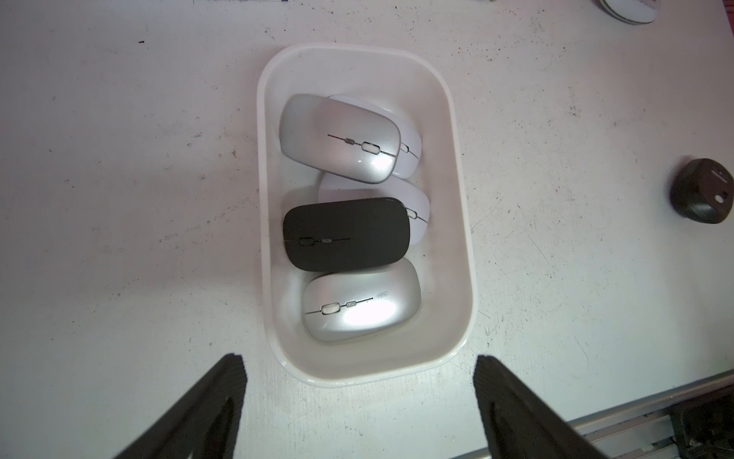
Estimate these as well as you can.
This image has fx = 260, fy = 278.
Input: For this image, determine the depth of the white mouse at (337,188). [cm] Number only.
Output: 23.9
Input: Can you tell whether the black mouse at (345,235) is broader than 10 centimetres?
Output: no
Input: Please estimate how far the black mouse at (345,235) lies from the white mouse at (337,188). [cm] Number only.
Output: 4.6
